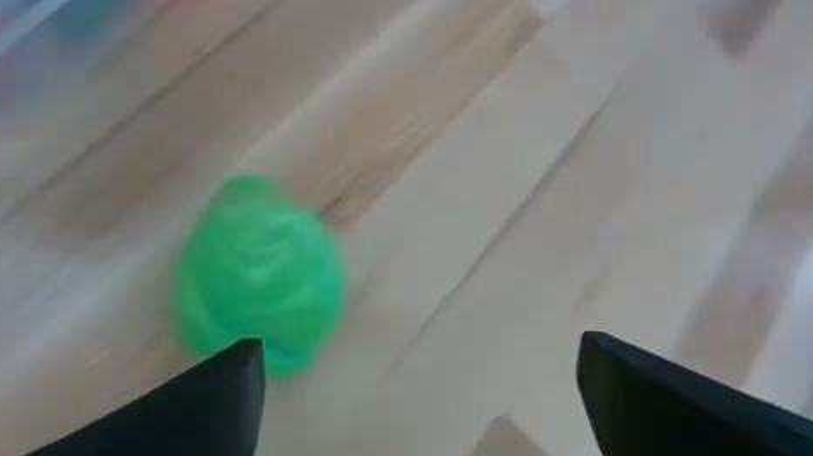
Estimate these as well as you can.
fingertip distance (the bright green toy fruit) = 6 centimeters
